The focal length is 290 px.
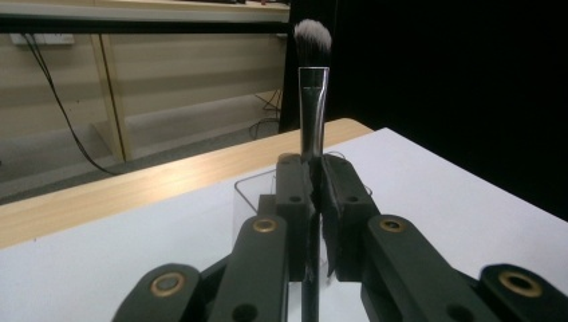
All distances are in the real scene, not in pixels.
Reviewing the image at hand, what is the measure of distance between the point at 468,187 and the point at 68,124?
1.392 metres

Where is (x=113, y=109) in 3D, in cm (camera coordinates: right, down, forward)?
(-75.5, -22.6, 127.7)

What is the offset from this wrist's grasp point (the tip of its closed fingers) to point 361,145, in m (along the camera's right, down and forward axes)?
(0.135, -0.034, 0.432)

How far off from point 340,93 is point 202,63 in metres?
0.703

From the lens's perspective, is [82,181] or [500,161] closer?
[500,161]

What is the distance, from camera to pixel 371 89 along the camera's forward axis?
1.232 metres

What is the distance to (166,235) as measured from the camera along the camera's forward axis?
312 mm

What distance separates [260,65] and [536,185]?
136.9 cm

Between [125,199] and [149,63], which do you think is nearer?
[125,199]

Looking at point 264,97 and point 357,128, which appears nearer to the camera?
point 357,128

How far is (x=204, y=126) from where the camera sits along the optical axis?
1836 millimetres

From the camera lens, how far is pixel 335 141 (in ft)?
1.910

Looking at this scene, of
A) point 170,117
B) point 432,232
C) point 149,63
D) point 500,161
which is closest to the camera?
point 432,232

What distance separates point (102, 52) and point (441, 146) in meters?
1.340

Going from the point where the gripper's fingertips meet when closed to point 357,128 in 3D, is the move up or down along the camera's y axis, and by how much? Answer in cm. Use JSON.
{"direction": "up", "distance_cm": 7.9}

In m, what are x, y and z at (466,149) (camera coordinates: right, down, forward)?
(0.602, -0.035, 0.944)

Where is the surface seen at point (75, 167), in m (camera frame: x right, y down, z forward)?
(-1.000, 0.032, 1.384)

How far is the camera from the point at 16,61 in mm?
993

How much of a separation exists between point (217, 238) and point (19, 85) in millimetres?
1175

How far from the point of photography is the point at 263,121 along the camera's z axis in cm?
207.1

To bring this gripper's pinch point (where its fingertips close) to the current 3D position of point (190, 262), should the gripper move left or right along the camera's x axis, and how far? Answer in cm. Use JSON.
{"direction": "left", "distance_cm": 10.4}

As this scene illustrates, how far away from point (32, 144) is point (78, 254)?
160.9 centimetres

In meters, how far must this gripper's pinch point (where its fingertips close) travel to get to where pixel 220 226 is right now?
0.246

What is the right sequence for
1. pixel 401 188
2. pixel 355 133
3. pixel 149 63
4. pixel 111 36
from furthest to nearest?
pixel 149 63 → pixel 111 36 → pixel 355 133 → pixel 401 188

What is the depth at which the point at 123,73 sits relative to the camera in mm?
1240

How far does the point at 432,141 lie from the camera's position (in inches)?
41.17

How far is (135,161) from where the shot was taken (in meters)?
1.483
